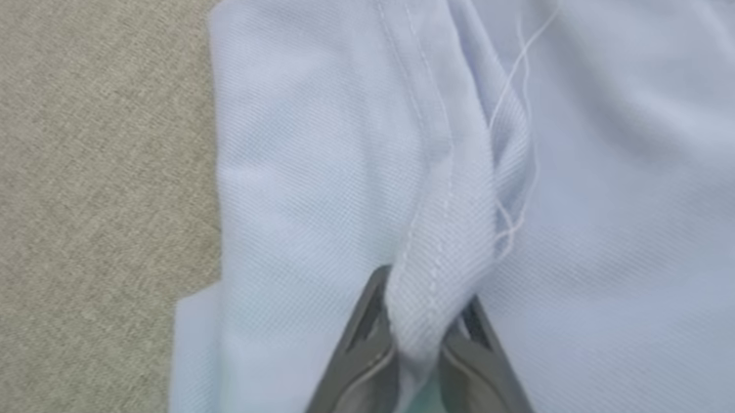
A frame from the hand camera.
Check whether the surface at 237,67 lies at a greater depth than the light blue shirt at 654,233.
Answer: yes
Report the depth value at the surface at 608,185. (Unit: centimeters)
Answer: 10.5
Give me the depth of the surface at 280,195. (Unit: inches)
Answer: 4.8
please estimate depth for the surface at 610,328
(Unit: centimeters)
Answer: 9.5
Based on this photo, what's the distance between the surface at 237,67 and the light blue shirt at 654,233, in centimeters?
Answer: 11.8
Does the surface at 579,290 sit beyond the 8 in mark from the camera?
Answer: no
